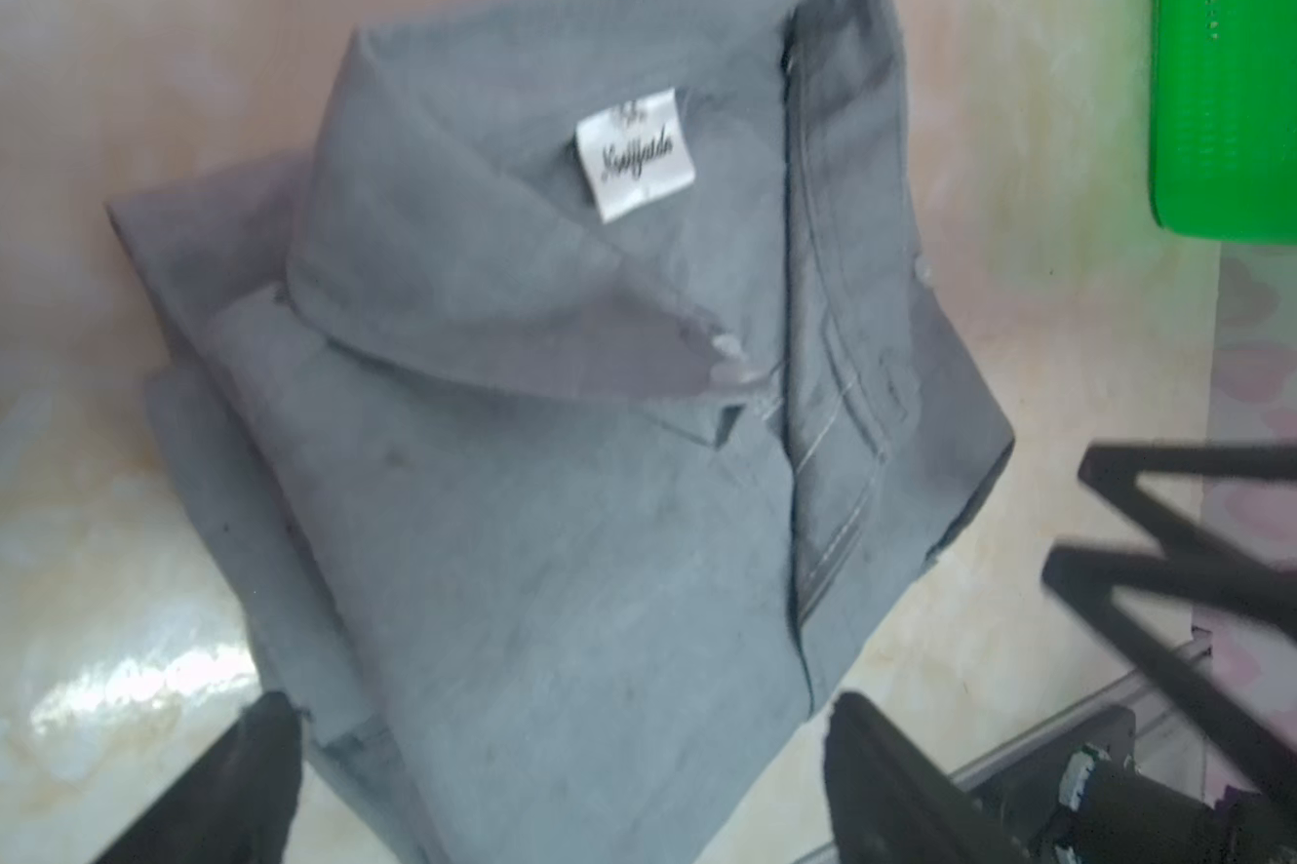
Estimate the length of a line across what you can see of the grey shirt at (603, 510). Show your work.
True size: about 19.0 cm
Edges: (465, 6), (697, 852)
Size in pixels = sqrt((697 - 465)^2 + (852 - 6)^2) = 877 px
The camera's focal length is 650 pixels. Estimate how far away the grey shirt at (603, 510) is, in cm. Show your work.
Distance = focal length * true size / size in pixels = 650 * 19.0 / 877 = 14.1 cm
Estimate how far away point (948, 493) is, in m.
0.232
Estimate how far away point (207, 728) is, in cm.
15.6
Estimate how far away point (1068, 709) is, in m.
0.422
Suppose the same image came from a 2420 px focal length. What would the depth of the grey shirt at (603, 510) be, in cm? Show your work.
Distance = focal length * true size / size in pixels = 2420 * 19.0 / 877 = 52.4 cm
